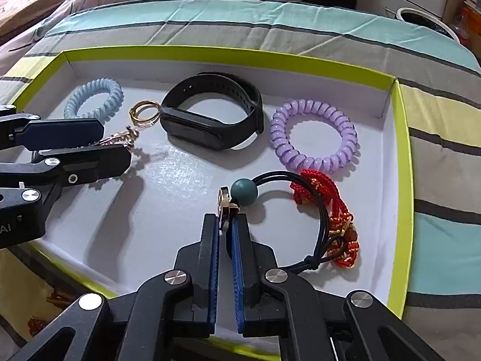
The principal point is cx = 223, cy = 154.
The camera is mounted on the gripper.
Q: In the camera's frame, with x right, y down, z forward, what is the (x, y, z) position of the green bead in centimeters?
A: 1.0, 1.8, 13.0
